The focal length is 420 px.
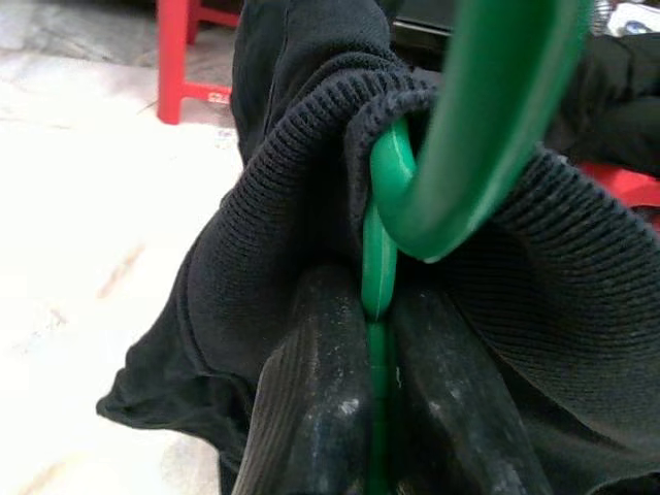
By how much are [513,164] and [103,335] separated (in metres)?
0.879

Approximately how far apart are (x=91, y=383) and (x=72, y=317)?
13.4 cm

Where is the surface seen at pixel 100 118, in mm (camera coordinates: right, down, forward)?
(-586, -311, 1003)

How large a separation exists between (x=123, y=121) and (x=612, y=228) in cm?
115.5

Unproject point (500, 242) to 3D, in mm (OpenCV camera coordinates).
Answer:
(26, -1, 69)

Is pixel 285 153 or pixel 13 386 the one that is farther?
pixel 13 386

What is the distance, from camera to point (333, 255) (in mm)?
84

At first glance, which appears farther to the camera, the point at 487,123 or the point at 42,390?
the point at 42,390

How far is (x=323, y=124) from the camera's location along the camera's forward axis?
0.225 ft

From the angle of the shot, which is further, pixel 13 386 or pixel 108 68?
pixel 108 68

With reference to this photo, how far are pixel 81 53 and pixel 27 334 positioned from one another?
759 mm

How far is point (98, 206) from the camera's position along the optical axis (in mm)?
898

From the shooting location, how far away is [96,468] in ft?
2.236

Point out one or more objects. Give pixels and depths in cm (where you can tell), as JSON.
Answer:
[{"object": "green hanger", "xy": [485, 124]}, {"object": "knit collar", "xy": [278, 236], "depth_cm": 8.3}]

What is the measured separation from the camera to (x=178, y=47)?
34.92 inches

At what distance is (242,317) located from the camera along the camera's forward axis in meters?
0.101

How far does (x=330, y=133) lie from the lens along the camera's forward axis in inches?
2.73

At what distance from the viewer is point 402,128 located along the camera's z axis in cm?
6.2
